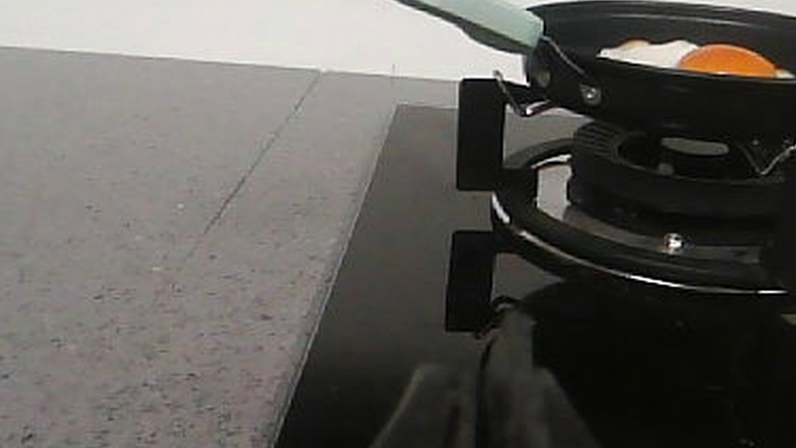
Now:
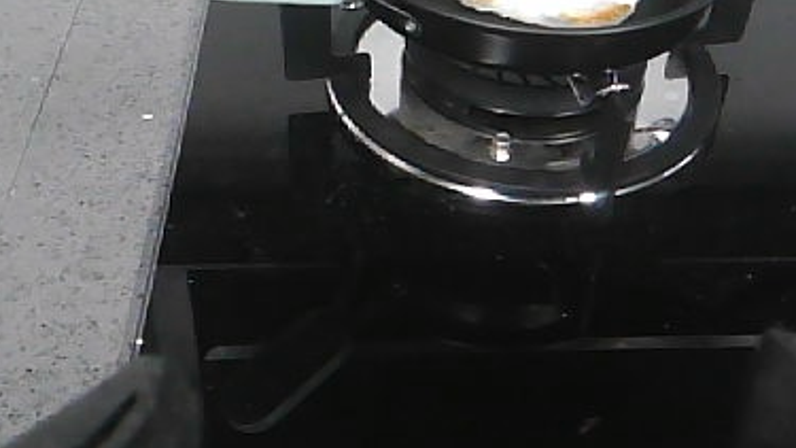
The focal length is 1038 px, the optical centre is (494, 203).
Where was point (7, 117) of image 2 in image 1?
[188, 215]
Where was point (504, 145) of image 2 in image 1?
[675, 244]
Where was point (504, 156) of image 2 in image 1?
[676, 250]
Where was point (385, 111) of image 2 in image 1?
[552, 214]
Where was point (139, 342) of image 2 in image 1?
[305, 360]
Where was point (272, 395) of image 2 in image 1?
hidden
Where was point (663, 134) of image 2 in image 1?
out of view
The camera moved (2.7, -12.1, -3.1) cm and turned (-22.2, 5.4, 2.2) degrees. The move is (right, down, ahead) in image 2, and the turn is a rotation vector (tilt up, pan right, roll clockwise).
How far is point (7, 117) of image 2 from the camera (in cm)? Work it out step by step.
Match in image 1: (188, 215)
Lens distortion: small
Without the rotation = (188, 215) rotated by (22.2, -5.4, -2.2) degrees = (42, -198)
Disparity in y = -198 − 117 = -315 px
Pixels from centre = -198 − 203 = -401 px
Depth = (focal length × move down − pixels from centre × move ahead) / disparity = (1038 × (-12.1) − (-401) × (-3.1)) / (-315) = (-12559.8 − 1243.1) / (-315) = -13802.9 / (-315) = 43.8 cm
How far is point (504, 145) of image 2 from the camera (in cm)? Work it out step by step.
Match in image 1: (675, 244)
Lens distortion: small
Without the rotation = (675, 244) rotated by (22.2, -5.4, -2.2) degrees = (576, -177)
Disparity in y = -177 − 145 = -322 px
Pixels from centre = -177 − 203 = -380 px
Depth = (focal length × move down − pixels from centre × move ahead) / disparity = (1038 × (-12.1) − (-380) × (-3.1)) / (-322) = (-12559.8 − 1178) / (-322) = -13737.8 / (-322) = 42.7 cm
